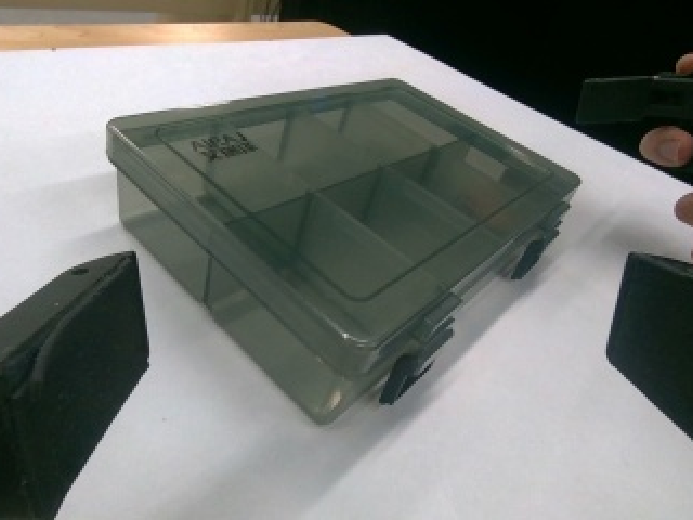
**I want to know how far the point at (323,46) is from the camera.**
18.9 in

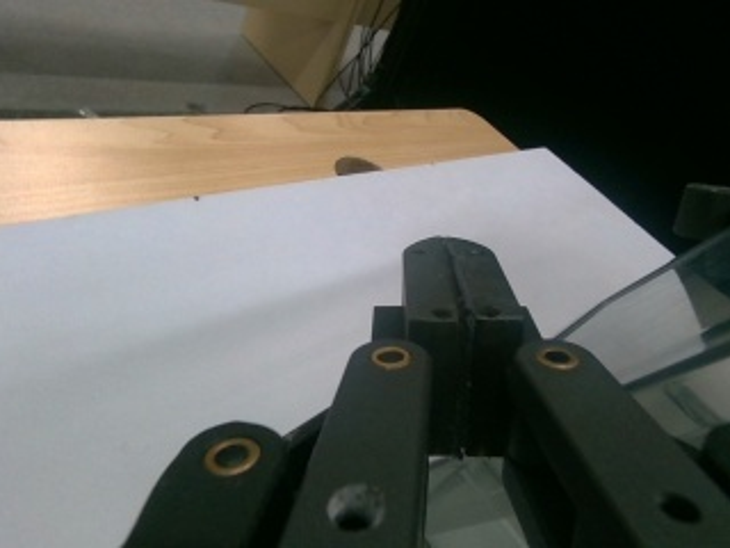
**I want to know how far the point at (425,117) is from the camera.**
19.9 in

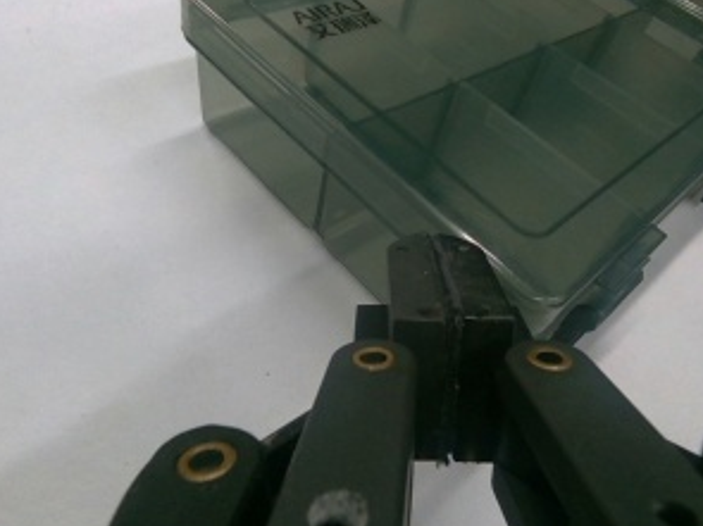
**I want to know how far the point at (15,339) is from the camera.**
4.9 in

